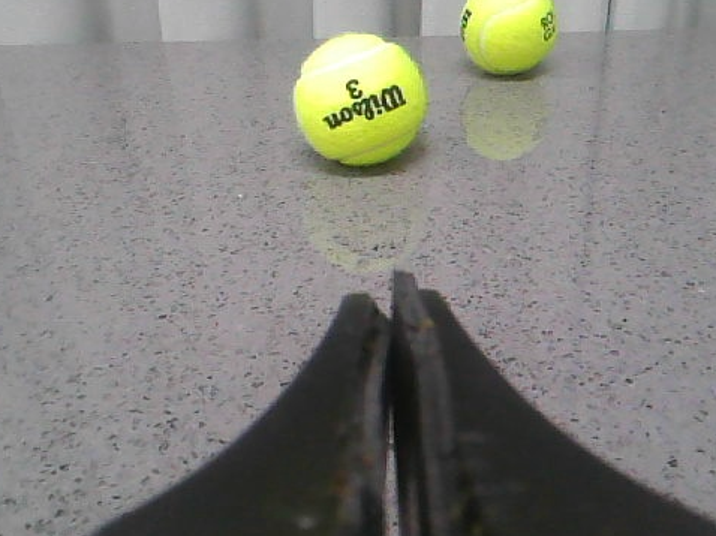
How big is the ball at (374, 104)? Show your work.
Real span ≈ 6.8 cm
Opposite edges: (299, 77), (421, 122)
Span in pixels = √((421 - 299)² + (122 - 77)²) = 130 px
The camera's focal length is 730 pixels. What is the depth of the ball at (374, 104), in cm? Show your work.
Depth = focal length · real span / span in pixels = 730 · 6.8 / 130 = 38.2 cm
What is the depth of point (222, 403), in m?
0.23
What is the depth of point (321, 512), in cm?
6.2
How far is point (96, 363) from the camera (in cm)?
25.7
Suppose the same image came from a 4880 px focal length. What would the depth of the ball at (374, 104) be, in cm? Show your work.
Depth = focal length · real span / span in pixels = 4880 · 6.8 / 130 = 255.3 cm
